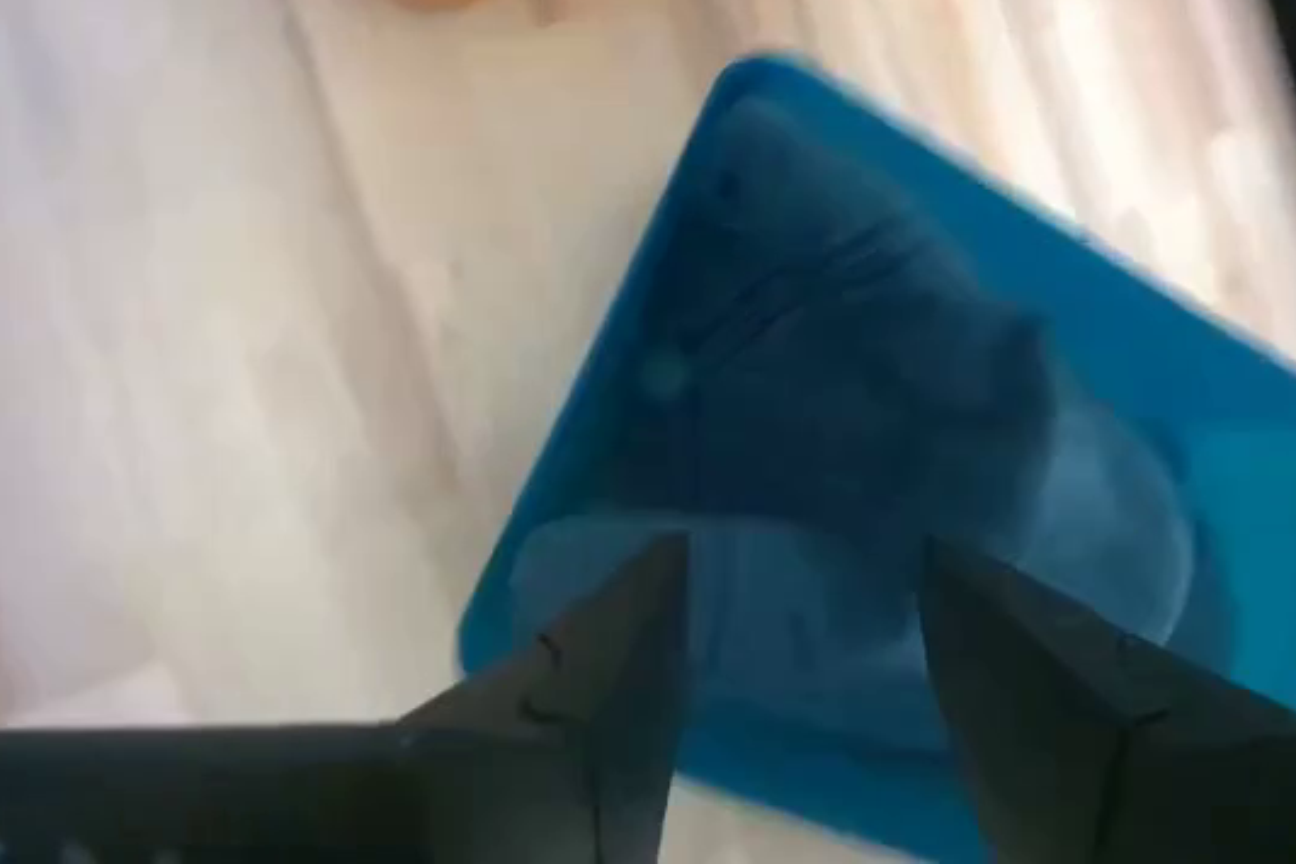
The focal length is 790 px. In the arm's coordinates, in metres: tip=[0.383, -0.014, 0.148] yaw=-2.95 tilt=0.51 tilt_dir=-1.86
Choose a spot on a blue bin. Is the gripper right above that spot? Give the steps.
Blue bin: pixel (1231, 406)
Spot straight below the gripper: (653, 525)
Gap right in the image ≈ 0.199 m
Gap up in the image ≈ 0.043 m
Image right, in the arm's axes = (cos(yaw), sin(yaw)) = (cos(-2.95), sin(-2.95)) = (-0.982, -0.190)
Image up, in the arm's axes = (-sin(yaw), cos(yaw)) = (0.190, -0.982)
Move = gap right × image right + gap up × image up = 0.199 × (-0.982, -0.190) + 0.043 × (0.190, -0.982) = (-0.187, -0.080) m
New position = tip + move = (0.383, -0.014) + (-0.187, -0.080) = (0.196, -0.094) m
Distance to move = √((-0.187)² + (-0.080)²) = 0.203 m
Lined up (within 0.02 m)? 0.203 ≥ 0.02, so no
